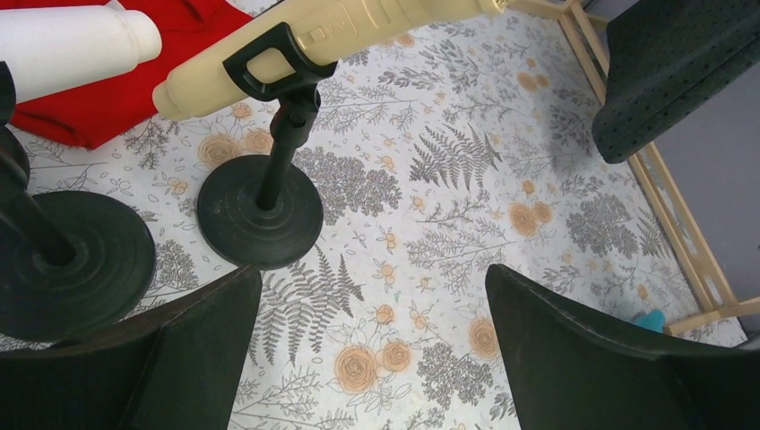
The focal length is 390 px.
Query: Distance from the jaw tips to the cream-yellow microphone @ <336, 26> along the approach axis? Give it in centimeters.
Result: 8.9 centimeters
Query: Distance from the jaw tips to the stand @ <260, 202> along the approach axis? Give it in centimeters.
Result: 14.2 centimeters
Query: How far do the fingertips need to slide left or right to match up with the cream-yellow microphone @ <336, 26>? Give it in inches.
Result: left 0.7 inches
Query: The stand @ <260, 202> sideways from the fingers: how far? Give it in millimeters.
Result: left 102 millimeters
